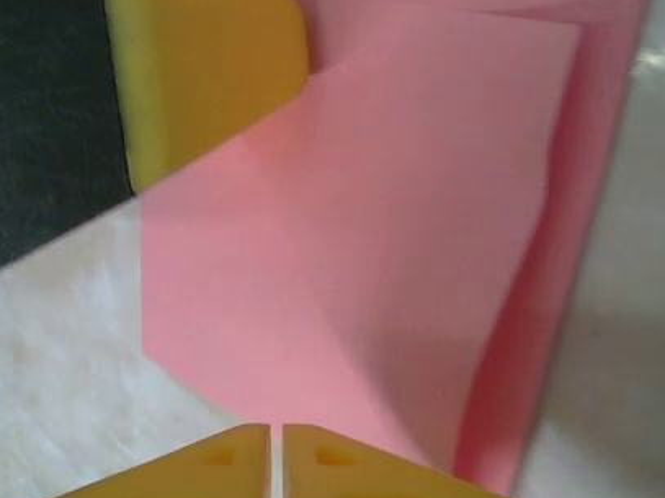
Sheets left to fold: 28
How far off is point (187, 214) from whoever took this picture? (in centimetres) Just the number. 13.7
Would you say the paper at (406, 188) sits under 20 centimetres away from the camera? Return a boolean. true
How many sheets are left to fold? There are 28 sheets left to fold.
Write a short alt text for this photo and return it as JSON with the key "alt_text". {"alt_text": "Pink paper-like sheets on a pale surface beside a yellow and black object, seen above yellow gripper tips"}
If I'm looking through this camera, how far away is point (445, 444)? (in centimetres) Just the number. 11.3
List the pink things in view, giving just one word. Paper
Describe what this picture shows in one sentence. Pink sheets that look like paper lie on a pale surface, with a yellow and black object at the upper left and yellow gripper fingers at the bottom edge.
